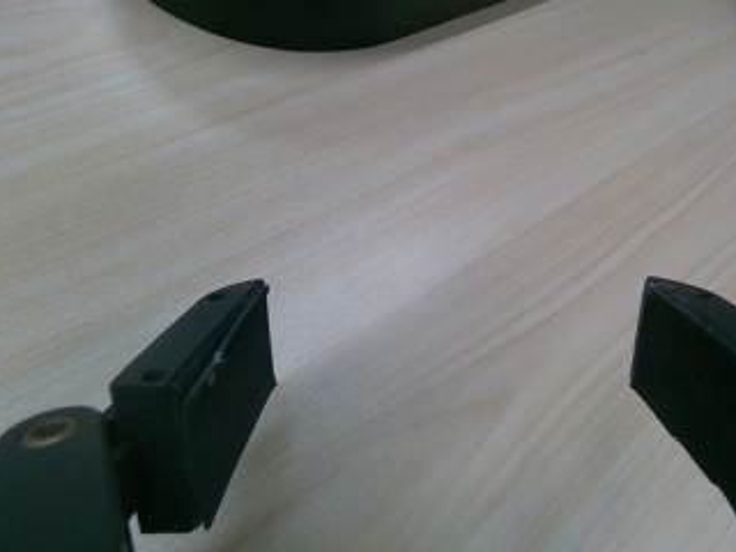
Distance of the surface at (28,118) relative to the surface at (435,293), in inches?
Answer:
5.1 inches
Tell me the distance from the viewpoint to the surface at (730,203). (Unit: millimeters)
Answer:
184 millimeters
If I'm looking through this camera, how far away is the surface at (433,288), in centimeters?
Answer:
14.8 centimeters
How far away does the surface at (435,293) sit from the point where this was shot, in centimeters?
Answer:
14.7 centimeters
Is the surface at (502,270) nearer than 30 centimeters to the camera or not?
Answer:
Yep
